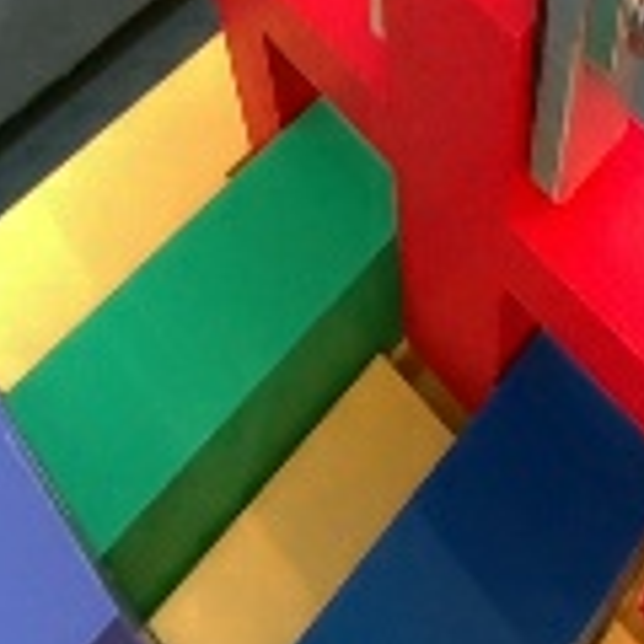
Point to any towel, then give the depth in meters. I can't spot any towel.
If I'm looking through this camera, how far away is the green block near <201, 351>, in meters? 0.184 m.
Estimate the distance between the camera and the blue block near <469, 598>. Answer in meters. 0.151 m.
